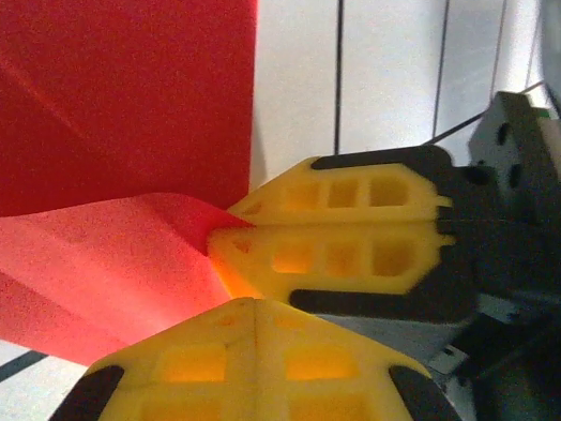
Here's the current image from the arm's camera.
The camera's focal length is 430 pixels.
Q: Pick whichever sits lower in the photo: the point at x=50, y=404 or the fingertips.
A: The point at x=50, y=404.
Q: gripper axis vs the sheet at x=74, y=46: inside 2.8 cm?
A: No.
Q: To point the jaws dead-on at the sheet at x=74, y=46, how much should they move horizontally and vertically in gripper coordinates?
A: Left: 3.8 cm / up: 5.5 cm.
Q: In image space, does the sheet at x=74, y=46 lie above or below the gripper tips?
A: Above.
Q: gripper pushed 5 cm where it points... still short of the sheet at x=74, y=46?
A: No.
